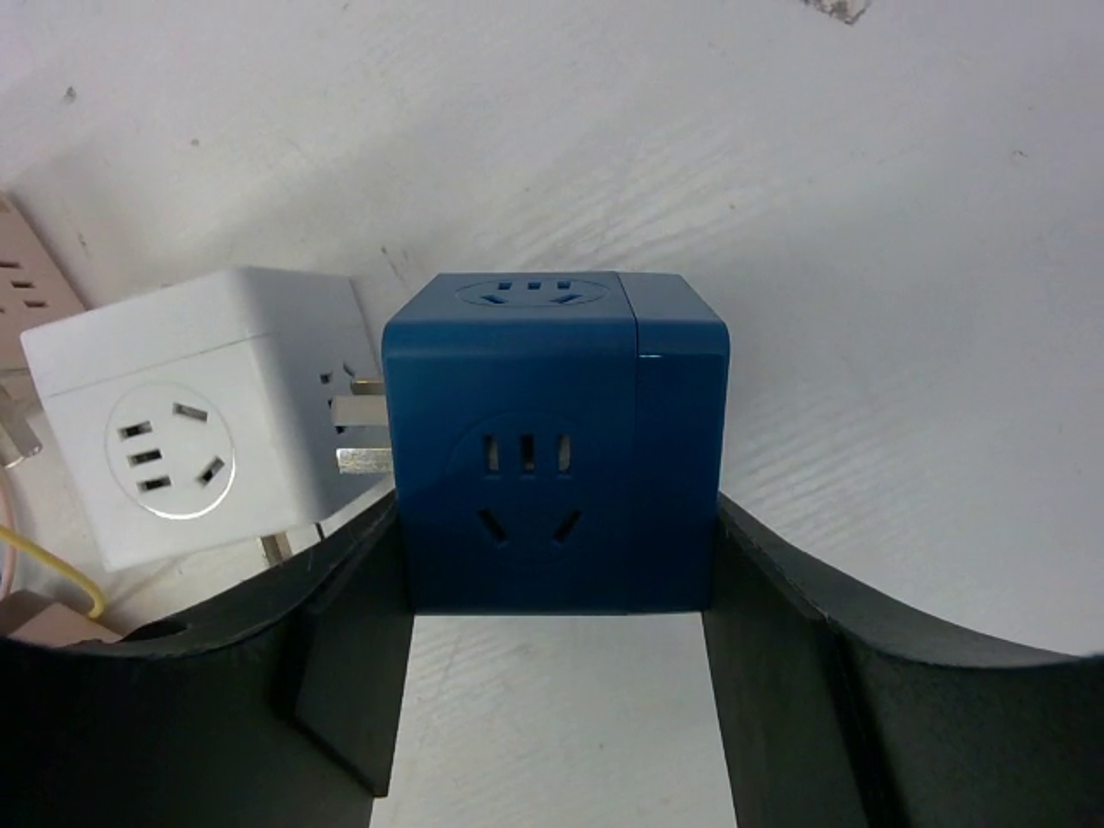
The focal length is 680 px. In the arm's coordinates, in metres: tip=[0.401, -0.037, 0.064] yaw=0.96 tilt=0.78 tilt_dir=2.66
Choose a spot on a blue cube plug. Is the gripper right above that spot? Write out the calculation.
Blue cube plug: pixel (552, 457)
Where the gripper would land: (559, 506)
Offset right in the picture: about 0.003 m
Offset up in the picture: about 0.015 m
Picture right, in the arm's axes = (cos(yaw), sin(yaw)) = (cos(0.96), sin(0.96)) = (0.574, 0.819)
Picture up, in the arm's axes = (-sin(yaw), cos(yaw)) = (-0.819, 0.574)
Move = offset right * picture right + offset up * picture up = 0.003 * (0.574, 0.819) + 0.015 * (-0.819, 0.574) = (-0.011, 0.011) m
New position = tip + move = (0.401, -0.037) + (-0.011, 0.011) = (0.390, -0.026) m
Length of the move = sqrt((-0.011)^2 + 0.011^2) = 0.016 m
Lined up (within 0.02 m)? 0.016 < 0.02, so yes
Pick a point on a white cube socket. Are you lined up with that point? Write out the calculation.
White cube socket: pixel (190, 432)
Where the gripper would land: (559, 506)
Offset right in the picture: about -0.081 m
Offset up in the picture: about 0.016 m
Picture right, in the arm's axes = (cos(yaw), sin(yaw)) = (cos(0.96), sin(0.96)) = (0.574, 0.819)
Picture up, in the arm's axes = (-sin(yaw), cos(yaw)) = (-0.819, 0.574)
Move = offset right * picture right + offset up * picture up = -0.081 * (0.574, 0.819) + 0.016 * (-0.819, 0.574) = (-0.060, -0.057) m
New position = tip + move = (0.401, -0.037) + (-0.060, -0.057) = (0.341, -0.094) m
Length of the move = sqrt((-0.060)^2 + (-0.057)^2) = 0.083 m
Lined up (within 0.02 m)? 0.083 >= 0.02, so no
